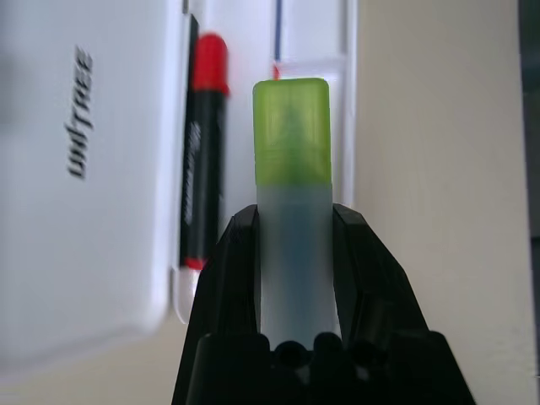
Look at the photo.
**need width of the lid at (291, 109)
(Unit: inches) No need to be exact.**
1in

